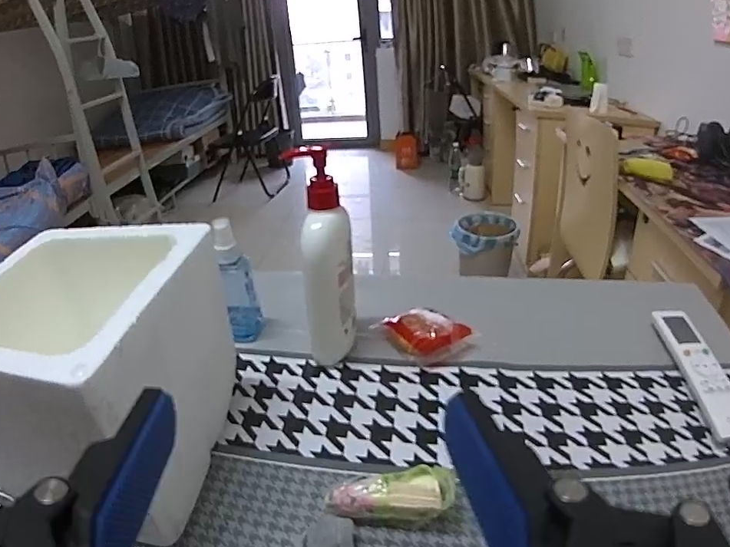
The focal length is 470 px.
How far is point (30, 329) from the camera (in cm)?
33.9
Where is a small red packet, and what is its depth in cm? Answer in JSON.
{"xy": [421, 332], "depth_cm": 43.4}
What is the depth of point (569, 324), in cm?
44.8
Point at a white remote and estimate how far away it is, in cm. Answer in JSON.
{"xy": [681, 346], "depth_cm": 35.9}
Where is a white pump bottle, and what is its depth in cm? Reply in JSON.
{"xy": [327, 228], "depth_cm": 38.2}
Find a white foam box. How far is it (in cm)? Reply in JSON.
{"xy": [41, 360], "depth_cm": 21.3}
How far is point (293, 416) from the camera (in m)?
0.39
